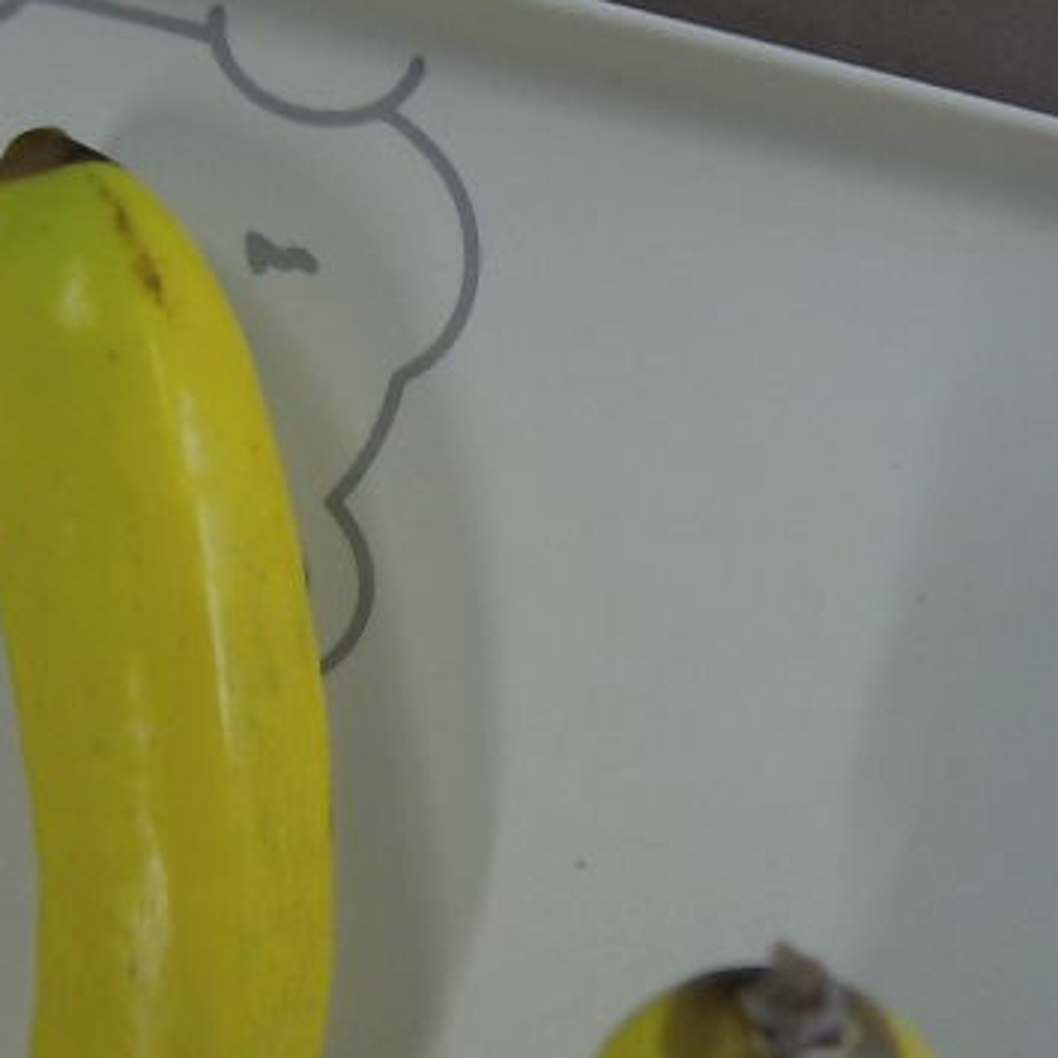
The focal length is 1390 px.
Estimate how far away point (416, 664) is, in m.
0.21
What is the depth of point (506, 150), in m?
0.21
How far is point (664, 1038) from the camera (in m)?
0.13
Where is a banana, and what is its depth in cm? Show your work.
Pixel: (124, 461)
Opposite edges: (8, 653), (312, 637)
Apparent size = sqrt((312 - 8)**2 + (653 - 637)**2) = 304 px
Physical size ~ 3.7 cm
Distance from the camera = focal length * physical size / apparent size = 1390 * 3.7 / 304 = 16.9 cm
